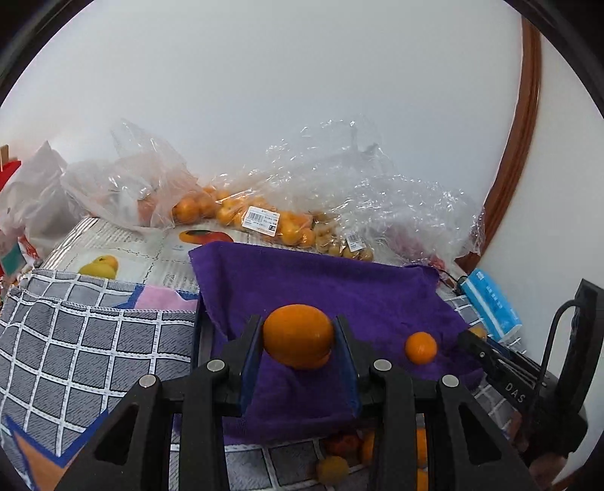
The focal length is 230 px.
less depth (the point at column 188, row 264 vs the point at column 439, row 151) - The point at column 188, row 264.
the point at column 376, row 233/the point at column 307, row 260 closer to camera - The point at column 307, row 260.
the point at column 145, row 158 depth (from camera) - 0.20 meters.
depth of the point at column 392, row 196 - 0.36 meters.
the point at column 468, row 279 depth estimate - 0.39 meters.
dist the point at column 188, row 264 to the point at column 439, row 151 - 0.56 meters.
